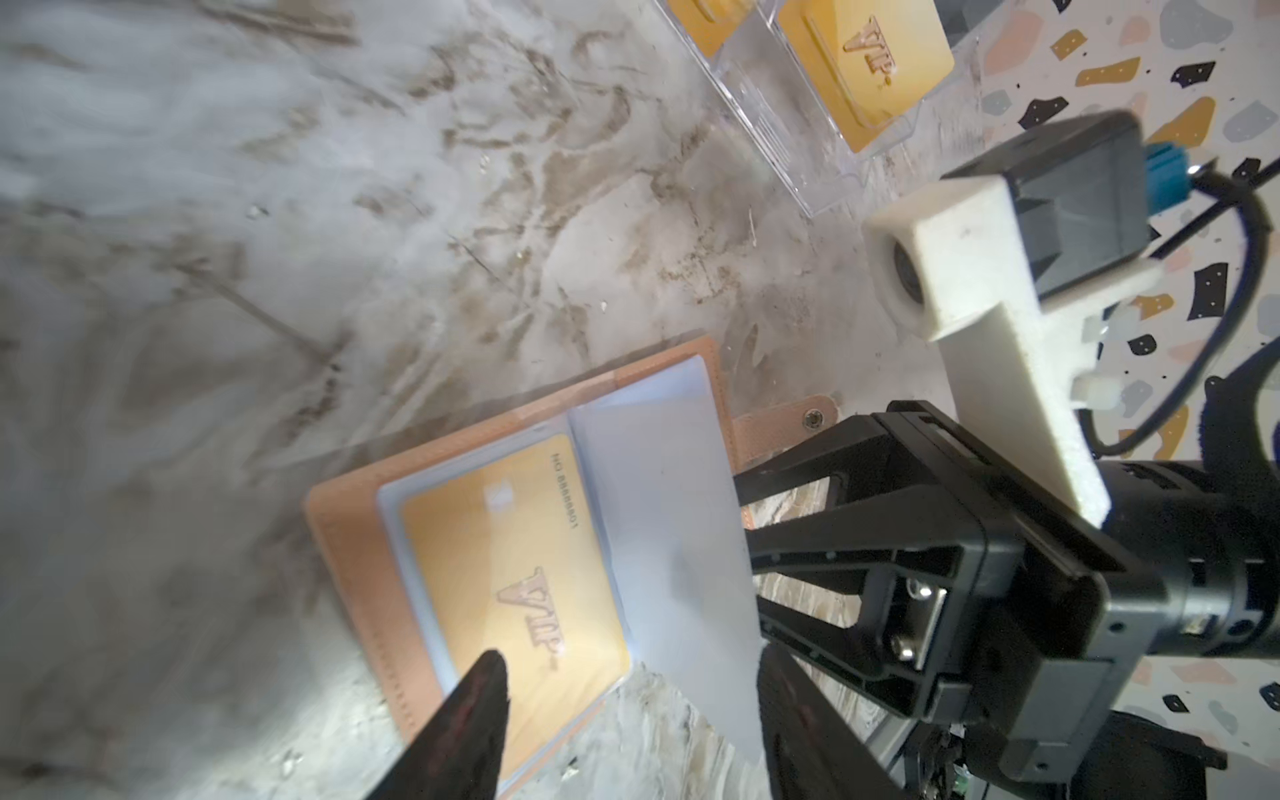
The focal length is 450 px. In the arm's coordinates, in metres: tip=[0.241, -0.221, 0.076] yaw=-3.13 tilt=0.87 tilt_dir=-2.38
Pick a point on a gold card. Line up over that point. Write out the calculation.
Gold card: pixel (500, 531)
Spot straight below the gripper: (508, 601)
Offset right in the picture ≈ -0.003 m
Offset up in the picture ≈ 0.020 m
Picture right, in the arm's axes = (cos(yaw), sin(yaw)) = (cos(-3.13), sin(-3.13)) = (-1.000, -0.012)
Picture up, in the arm's axes = (-sin(yaw), cos(yaw)) = (0.012, -1.000)
Move = offset right × picture right + offset up × picture up = -0.003 × (-1.000, -0.012) + 0.020 × (0.012, -1.000) = (0.003, -0.020) m
Goal = tip + move = (0.241, -0.221) + (0.003, -0.020) = (0.244, -0.241) m
Length of the move = √(0.003² + (-0.020)²) = 0.02022 m
Already lined up (within 0.02 m)? 0.02022 ≥ 0.02, so no
